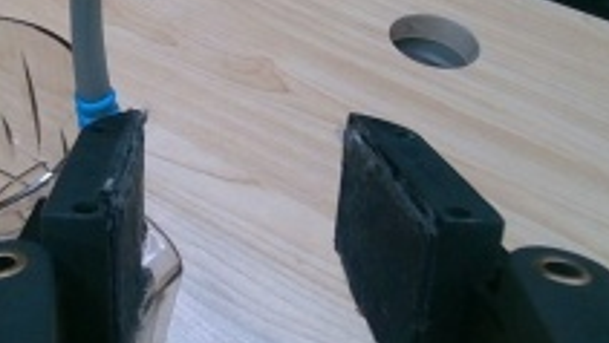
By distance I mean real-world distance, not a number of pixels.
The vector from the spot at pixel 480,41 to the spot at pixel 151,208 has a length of 219 millimetres.
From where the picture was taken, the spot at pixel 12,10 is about 332 millimetres away.
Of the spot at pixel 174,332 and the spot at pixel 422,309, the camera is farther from the spot at pixel 174,332.
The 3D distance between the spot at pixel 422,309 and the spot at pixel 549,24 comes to 357 millimetres.
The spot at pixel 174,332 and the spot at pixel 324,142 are 119 millimetres apart.
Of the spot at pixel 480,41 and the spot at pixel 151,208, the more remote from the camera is the spot at pixel 480,41.
